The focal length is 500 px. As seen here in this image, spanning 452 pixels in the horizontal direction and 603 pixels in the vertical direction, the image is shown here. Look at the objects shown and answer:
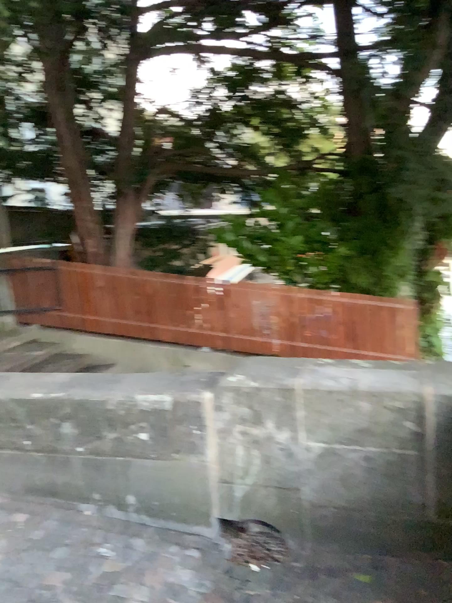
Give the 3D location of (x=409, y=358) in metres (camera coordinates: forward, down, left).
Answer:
(2.49, 0.31, -0.92)

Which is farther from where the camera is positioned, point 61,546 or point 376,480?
point 61,546

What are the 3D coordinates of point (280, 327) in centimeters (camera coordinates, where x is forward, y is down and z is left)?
(277, 18, -30)

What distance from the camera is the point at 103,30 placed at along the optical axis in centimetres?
387

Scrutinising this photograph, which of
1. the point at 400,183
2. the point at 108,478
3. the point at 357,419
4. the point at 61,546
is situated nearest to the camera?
the point at 357,419

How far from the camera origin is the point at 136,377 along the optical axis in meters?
2.94

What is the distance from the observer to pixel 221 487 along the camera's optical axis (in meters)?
2.51

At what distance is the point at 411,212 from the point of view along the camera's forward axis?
357cm

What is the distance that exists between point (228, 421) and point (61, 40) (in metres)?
2.96

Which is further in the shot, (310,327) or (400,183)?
(400,183)

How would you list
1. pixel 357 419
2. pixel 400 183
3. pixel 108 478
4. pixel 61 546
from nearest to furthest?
1. pixel 357 419
2. pixel 61 546
3. pixel 108 478
4. pixel 400 183

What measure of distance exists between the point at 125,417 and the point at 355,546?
1273 mm

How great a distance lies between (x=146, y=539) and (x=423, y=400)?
1.51 metres

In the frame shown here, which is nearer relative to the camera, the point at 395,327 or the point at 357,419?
the point at 357,419

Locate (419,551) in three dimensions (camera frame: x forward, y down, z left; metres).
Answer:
(2.19, 1.12, -0.85)

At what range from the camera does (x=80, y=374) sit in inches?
121

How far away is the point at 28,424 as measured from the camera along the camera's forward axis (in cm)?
281

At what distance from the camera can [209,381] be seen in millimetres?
2512

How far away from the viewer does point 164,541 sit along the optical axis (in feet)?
8.18

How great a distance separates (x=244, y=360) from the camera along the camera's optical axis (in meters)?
2.75

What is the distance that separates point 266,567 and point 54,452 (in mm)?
1292

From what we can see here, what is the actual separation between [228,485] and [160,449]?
391 millimetres

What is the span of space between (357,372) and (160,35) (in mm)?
2875
